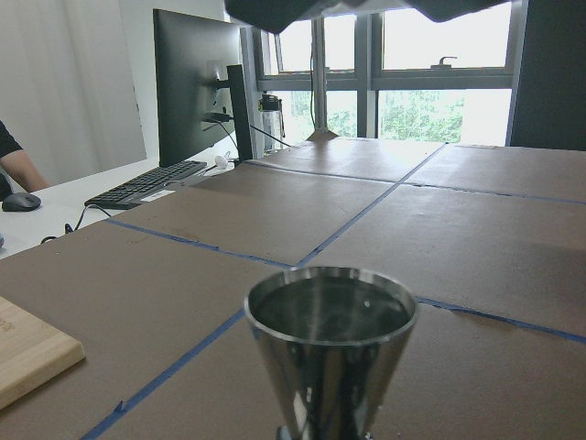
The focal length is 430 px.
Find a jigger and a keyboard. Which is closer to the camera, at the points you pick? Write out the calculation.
Jigger: pixel (332, 373), depth ≈ 14.3 cm
Keyboard: pixel (135, 192), depth ≈ 118.0 cm
Compare the depths: 14.3 < 118.0
Answer: jigger
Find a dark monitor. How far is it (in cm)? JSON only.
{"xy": [196, 48], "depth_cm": 99.3}
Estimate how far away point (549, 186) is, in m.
0.790
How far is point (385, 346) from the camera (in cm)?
14.3
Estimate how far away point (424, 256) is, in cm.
55.8
